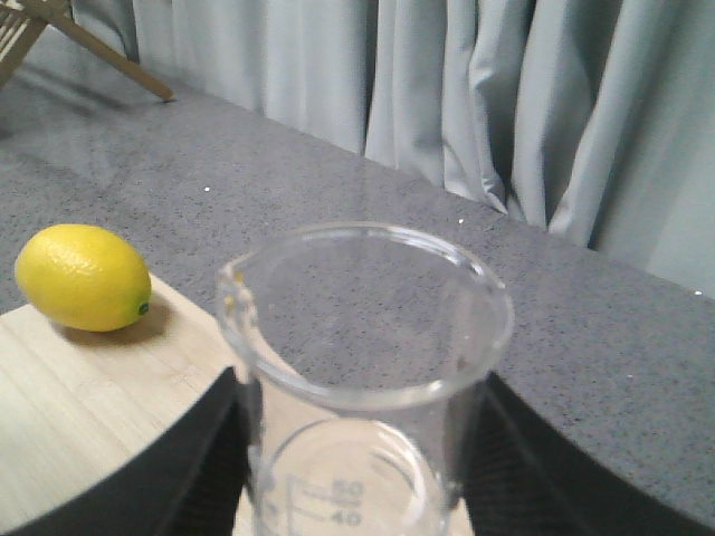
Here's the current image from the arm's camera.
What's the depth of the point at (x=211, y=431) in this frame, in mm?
approximately 86mm

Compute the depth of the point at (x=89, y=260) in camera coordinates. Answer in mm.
approximately 330mm

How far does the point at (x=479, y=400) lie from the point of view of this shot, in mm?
approximately 99mm

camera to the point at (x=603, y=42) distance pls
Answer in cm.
approximately 46.3cm

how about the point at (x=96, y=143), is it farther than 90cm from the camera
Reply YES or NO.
NO

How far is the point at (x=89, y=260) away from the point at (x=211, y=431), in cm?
approximately 28.1cm

